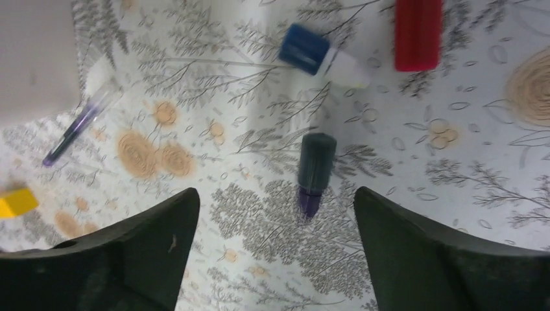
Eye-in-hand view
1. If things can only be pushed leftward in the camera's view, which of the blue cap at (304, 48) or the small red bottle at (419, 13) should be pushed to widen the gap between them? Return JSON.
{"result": "the blue cap"}
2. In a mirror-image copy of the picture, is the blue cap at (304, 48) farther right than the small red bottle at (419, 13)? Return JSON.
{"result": "yes"}
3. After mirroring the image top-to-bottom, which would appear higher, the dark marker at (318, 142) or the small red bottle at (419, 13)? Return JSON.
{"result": "the dark marker"}
